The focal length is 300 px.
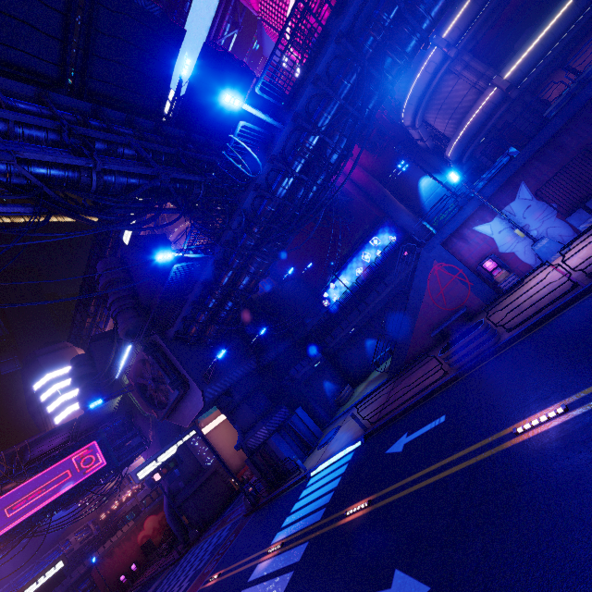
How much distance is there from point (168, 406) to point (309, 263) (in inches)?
894

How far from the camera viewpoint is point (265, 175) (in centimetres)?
1429

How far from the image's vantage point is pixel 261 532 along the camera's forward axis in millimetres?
15625

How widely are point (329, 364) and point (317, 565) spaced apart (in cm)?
2060

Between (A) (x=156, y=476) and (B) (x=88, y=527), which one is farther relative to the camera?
(B) (x=88, y=527)

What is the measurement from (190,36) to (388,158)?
28.0 m

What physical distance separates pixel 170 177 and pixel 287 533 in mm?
16119

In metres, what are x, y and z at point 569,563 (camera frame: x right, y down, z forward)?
(3.69, 3.62, 4.00)

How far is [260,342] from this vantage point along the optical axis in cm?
2662

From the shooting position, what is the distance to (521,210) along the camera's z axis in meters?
14.8

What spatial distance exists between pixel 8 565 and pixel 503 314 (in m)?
69.0

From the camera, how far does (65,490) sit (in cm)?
2741

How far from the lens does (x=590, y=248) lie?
11.6m

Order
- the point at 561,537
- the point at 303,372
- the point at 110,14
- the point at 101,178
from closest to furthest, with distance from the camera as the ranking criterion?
the point at 561,537, the point at 101,178, the point at 110,14, the point at 303,372

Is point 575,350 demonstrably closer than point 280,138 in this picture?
Yes

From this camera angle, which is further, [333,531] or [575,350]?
[333,531]

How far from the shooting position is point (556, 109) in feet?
44.6

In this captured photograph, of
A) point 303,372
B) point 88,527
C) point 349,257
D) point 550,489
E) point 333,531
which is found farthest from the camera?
point 88,527

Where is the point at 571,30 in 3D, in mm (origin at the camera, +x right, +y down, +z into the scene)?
(14991, -14437, 16125)

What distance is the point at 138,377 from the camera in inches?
833

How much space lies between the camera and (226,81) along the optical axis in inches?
671

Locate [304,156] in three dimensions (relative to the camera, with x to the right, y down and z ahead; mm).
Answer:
(408, -6467, 13750)

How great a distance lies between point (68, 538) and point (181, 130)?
2135 inches
